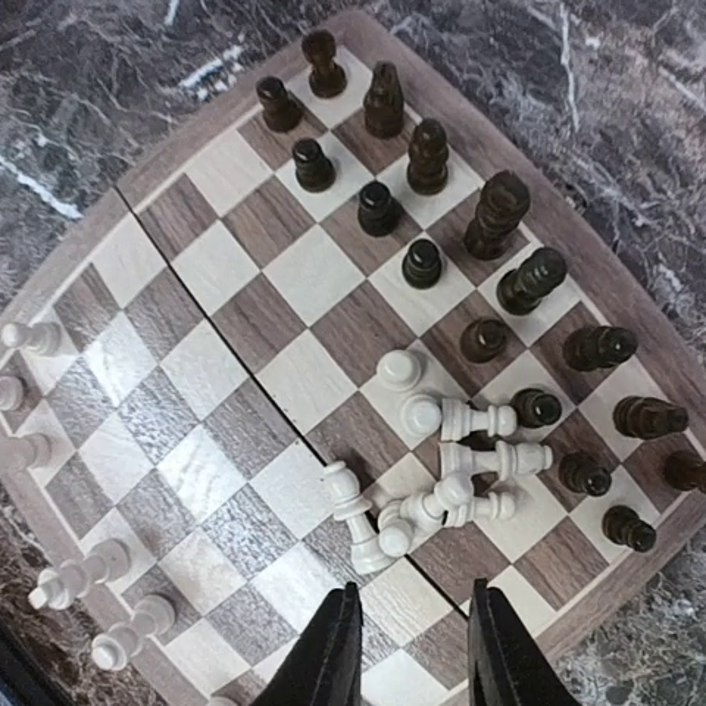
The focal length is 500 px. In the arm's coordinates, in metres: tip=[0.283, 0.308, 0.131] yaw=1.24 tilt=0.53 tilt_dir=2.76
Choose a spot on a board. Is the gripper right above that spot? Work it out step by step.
Board: pixel (225, 302)
Where the gripper would land: (408, 522)
Gap right in the image ≈ -0.073 m
Gap up in the image ≈ 0.081 m
Image right, in the arm's axes = (cos(yaw), sin(yaw)) = (cos(1.24), sin(1.24)) = (0.325, 0.946)
Image up, in the arm's axes = (-sin(yaw), cos(yaw)) = (-0.946, 0.325)
Move = gap right × image right + gap up × image up = -0.073 × (0.325, 0.946) + 0.081 × (-0.946, 0.325) = (-0.100, -0.043) m
New position = tip + move = (0.283, 0.308) + (-0.100, -0.043) = (0.183, 0.265) m
Distance to move = √((-0.100)² + (-0.043)²) = 0.109 m
Lined up (within 0.02 m)? 0.109 ≥ 0.02, so no
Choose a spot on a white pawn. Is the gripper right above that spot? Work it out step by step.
White pawn: pixel (121, 643)
Where the gripper would land: (408, 522)
Gap right in the image ≈ -0.106 m
Gap up in the image ≈ -0.049 m
Image right, in the arm's axes = (cos(yaw), sin(yaw)) = (cos(1.24), sin(1.24)) = (0.325, 0.946)
Image up, in the arm's axes = (-sin(yaw), cos(yaw)) = (-0.946, 0.325)
Move = gap right × image right + gap up × image up = -0.106 × (0.325, 0.946) + (-0.049) × (-0.946, 0.325) = (0.012, -0.116) m
New position = tip + move = (0.283, 0.308) + (0.012, -0.116) = (0.295, 0.192) m
Distance to move = √(0.012² + (-0.116)²) = 0.117 m
Lined up (within 0.02 m)? 0.117 ≥ 0.02, so no
